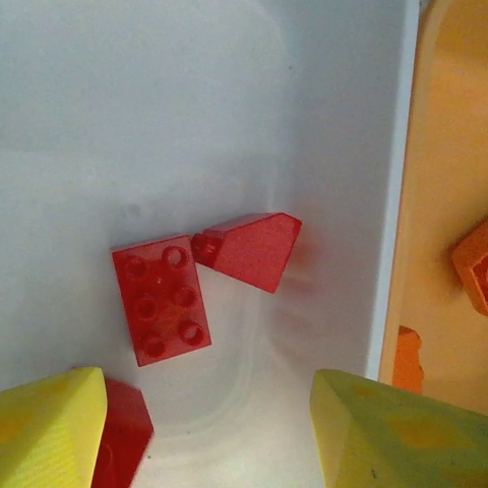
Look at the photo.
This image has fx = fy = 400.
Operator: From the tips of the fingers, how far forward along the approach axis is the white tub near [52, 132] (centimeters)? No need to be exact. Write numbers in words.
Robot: Ten centimetres.
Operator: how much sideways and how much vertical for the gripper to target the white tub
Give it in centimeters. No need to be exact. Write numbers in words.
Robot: Left: six centimetres, up: four centimetres.
